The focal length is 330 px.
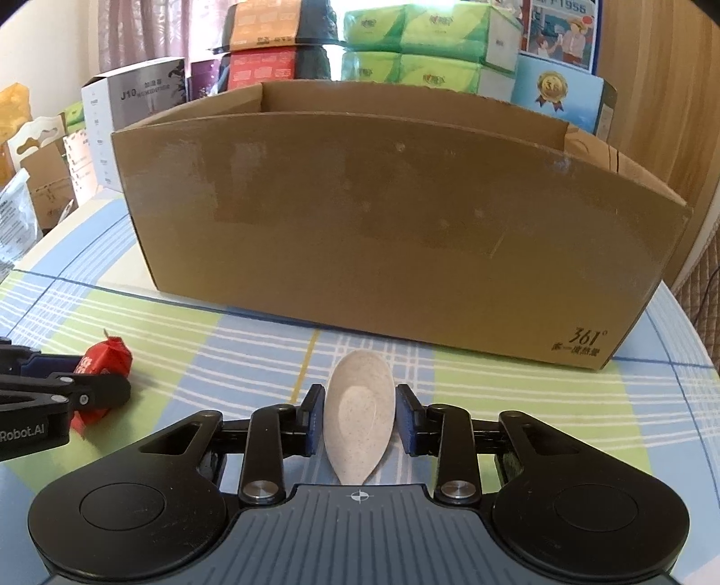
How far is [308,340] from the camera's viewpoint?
20.8 cm

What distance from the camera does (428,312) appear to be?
0.186 metres

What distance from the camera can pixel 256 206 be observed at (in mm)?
160

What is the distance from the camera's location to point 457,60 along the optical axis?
0.308 m

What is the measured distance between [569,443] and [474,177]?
0.108m

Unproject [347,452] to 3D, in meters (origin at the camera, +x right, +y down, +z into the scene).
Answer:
(-0.005, 0.057, 0.128)

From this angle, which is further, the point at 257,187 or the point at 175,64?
the point at 175,64

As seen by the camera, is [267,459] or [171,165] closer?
[267,459]

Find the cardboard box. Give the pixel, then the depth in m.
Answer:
(396, 216), 0.149 m

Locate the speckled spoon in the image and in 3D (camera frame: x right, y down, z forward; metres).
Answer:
[358, 418], at (-0.001, 0.046, 0.138)

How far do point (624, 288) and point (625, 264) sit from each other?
0.017 meters

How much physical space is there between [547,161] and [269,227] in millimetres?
137

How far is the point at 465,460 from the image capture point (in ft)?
0.221

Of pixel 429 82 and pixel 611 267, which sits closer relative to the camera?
pixel 611 267

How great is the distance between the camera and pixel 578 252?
0.137 meters

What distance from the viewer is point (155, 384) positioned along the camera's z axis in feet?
0.566

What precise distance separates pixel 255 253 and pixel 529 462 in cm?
16.7

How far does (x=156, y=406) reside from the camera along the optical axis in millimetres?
161

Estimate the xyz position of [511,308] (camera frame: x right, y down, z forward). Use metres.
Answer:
(0.082, -0.001, 0.171)
